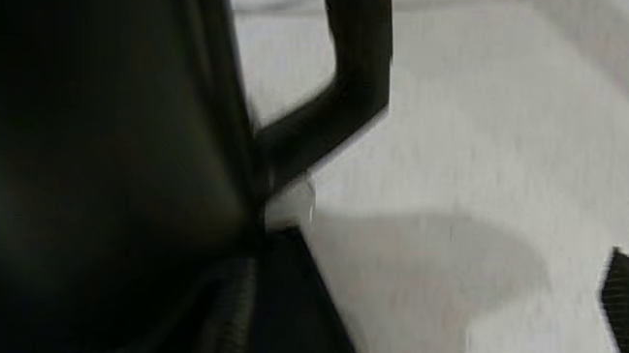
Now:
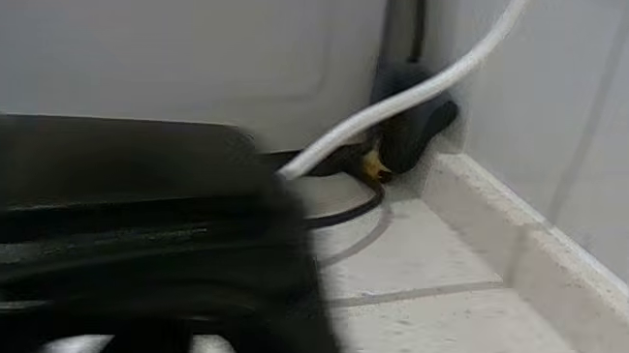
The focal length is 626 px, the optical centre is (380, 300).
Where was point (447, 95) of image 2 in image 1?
out of view
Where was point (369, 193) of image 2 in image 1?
out of view
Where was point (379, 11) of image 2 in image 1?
out of view
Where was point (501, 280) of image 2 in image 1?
out of view
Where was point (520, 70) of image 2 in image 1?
out of view
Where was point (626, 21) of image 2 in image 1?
out of view
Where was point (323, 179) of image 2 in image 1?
out of view
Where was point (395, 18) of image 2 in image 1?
out of view
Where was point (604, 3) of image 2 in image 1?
out of view
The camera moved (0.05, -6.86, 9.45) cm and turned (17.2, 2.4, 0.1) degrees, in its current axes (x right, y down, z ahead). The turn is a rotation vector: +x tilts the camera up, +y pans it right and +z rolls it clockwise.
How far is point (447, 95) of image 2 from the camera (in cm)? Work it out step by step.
In image 1: out of view, so can't triangulate
Depth by eye ≈ 42.7 cm
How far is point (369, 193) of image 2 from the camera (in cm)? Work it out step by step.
In image 1: out of view, so can't triangulate
Depth by eye ≈ 45.8 cm
